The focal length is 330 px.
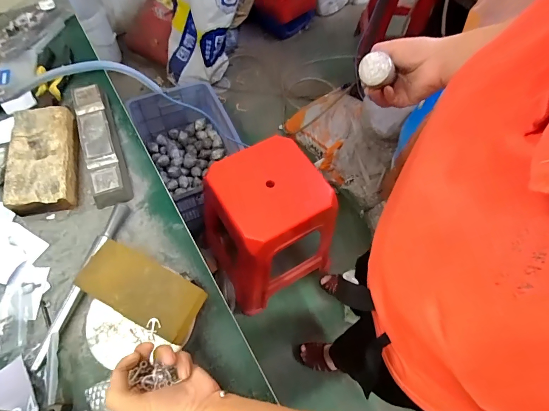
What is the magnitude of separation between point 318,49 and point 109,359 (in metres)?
1.849

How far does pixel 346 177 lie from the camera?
1.262m

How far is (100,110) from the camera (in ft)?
1.906

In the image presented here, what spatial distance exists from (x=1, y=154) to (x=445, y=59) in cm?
65.3

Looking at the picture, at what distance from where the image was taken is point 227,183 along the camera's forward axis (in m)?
0.874

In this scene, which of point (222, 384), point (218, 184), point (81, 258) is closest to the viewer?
point (222, 384)

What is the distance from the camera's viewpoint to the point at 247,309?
3.557 ft

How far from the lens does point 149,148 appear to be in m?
1.390

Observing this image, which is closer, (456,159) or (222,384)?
(456,159)

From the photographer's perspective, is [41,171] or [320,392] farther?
[320,392]

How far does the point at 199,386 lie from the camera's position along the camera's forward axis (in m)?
0.316

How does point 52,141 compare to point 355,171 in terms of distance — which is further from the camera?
point 355,171

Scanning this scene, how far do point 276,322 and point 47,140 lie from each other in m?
0.900

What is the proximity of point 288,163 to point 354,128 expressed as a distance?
22.48 inches

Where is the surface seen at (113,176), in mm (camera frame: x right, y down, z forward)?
(-255, -44, 514)

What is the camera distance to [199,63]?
1.529m

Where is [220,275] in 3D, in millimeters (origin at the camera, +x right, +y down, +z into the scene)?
(-197, 257, 1165)

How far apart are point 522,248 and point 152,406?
0.303 metres

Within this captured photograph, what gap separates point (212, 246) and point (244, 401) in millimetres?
903

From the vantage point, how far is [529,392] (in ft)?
0.419

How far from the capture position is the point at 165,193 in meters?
0.533

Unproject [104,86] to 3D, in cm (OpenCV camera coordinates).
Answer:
(-33.8, -23.4, 65.4)

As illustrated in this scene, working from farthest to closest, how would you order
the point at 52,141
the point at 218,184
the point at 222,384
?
the point at 218,184 → the point at 52,141 → the point at 222,384
